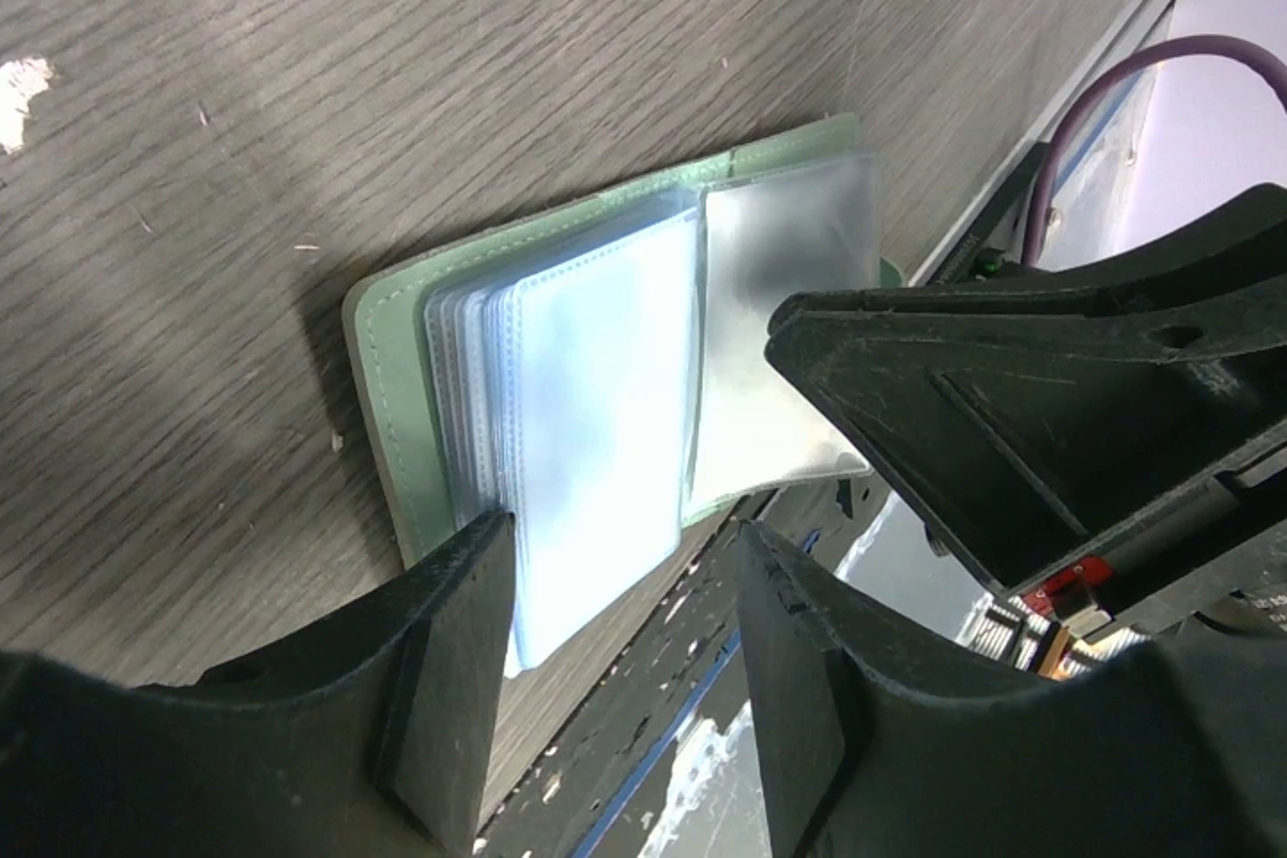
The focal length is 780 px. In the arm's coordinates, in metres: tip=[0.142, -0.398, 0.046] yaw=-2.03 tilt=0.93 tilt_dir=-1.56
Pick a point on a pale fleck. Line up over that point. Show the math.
Pale fleck: at (6, 84)
Spot straight below the gripper: (558, 495)
Offset right in the picture ~ -0.066 m
Offset up in the picture ~ 0.081 m
Picture right, in the arm's axes = (cos(yaw), sin(yaw)) = (cos(-2.03), sin(-2.03)) = (-0.443, -0.896)
Picture up, in the arm's axes = (-sin(yaw), cos(yaw)) = (0.896, -0.443)
Move = offset right * picture right + offset up * picture up = -0.066 * (-0.443, -0.896) + 0.081 * (0.896, -0.443) = (0.102, 0.023) m
Target = tip + move = (0.142, -0.398) + (0.102, 0.023) = (0.244, -0.375) m
Distance to move = sqrt(0.102**2 + 0.023**2) = 0.105 m
Lined up to begin with (within 0.02 m)? 0.105 >= 0.02, so no
